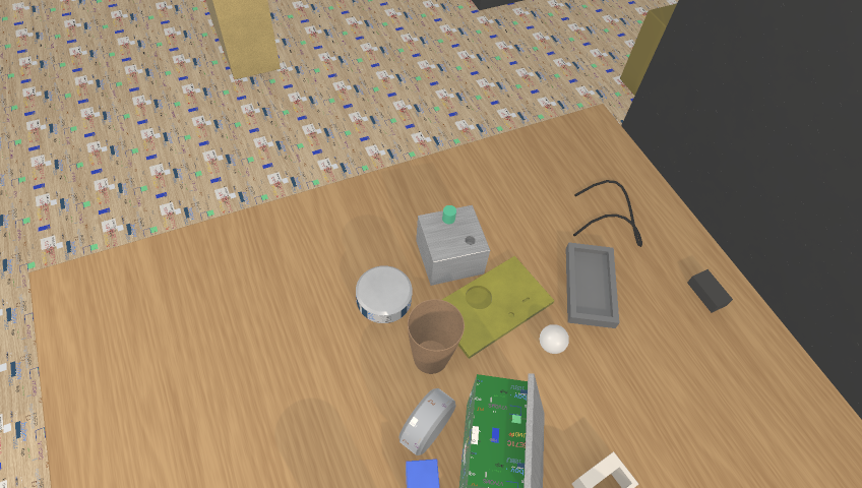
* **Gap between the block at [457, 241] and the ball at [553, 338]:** 5.2 in
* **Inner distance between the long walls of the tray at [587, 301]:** 2.2 in
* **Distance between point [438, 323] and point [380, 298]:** 3.9 in
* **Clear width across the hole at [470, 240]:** 0.6 in
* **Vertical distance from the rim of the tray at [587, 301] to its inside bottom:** 0.4 in
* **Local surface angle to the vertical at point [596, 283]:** 90°
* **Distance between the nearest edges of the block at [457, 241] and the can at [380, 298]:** 1.4 in
